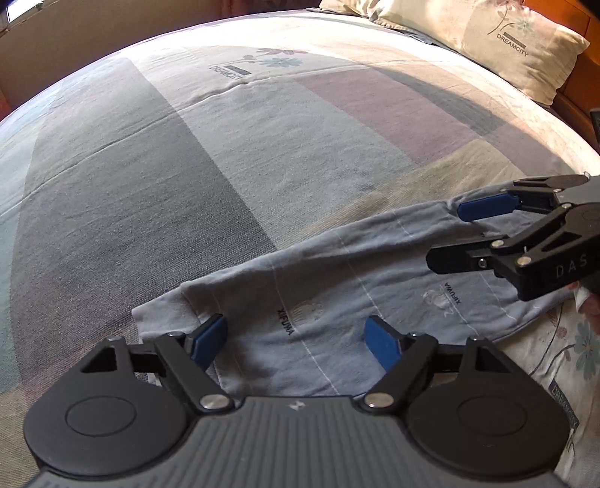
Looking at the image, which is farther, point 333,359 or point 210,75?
point 210,75

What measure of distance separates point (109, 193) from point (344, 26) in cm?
87.0

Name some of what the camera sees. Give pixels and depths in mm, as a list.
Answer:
- striped bed [210,158]: 246 mm

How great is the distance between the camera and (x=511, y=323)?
0.171m

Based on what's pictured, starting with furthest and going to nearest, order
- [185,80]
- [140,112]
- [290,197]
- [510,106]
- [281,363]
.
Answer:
1. [510,106]
2. [185,80]
3. [140,112]
4. [290,197]
5. [281,363]

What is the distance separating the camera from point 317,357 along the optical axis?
0.156 metres

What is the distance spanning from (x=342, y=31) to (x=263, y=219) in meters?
0.754

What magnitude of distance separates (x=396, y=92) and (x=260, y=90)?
209 millimetres

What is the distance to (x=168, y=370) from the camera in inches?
2.87

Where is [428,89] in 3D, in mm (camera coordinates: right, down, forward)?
(226, -281, 382)

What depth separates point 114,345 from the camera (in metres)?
0.079

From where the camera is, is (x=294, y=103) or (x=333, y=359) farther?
(x=294, y=103)

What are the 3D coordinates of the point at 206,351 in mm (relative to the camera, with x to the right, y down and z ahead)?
(-44, 48, 125)

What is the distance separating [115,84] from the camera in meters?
0.397

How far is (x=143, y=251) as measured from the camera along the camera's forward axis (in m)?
0.188

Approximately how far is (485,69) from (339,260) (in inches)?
35.88

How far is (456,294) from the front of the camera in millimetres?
182

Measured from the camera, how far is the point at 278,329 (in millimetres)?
164
